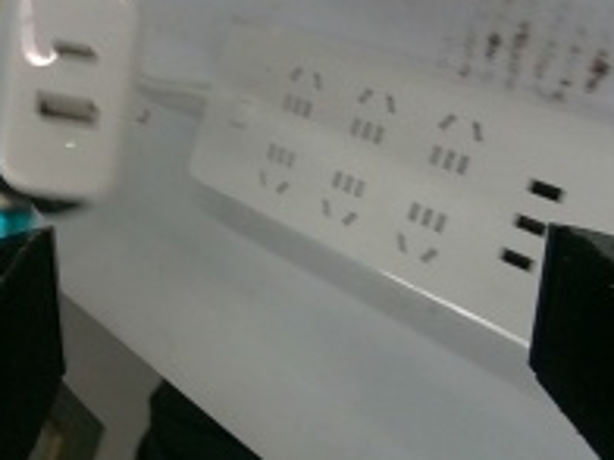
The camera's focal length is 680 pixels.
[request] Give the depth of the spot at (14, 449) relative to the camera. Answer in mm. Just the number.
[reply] 81
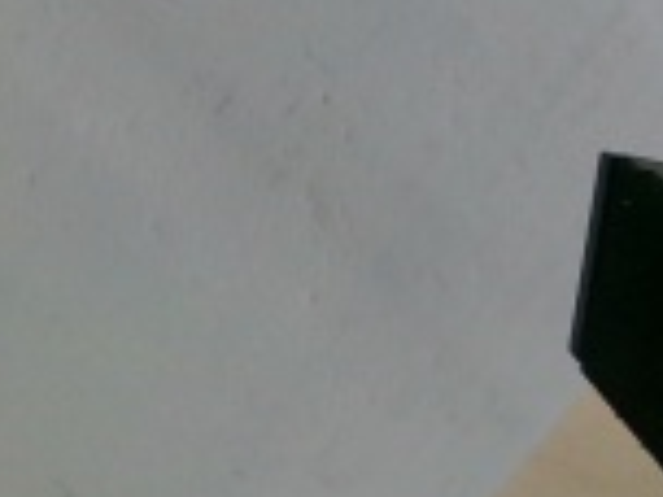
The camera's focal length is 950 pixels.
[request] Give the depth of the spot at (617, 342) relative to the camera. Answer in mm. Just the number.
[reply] 107
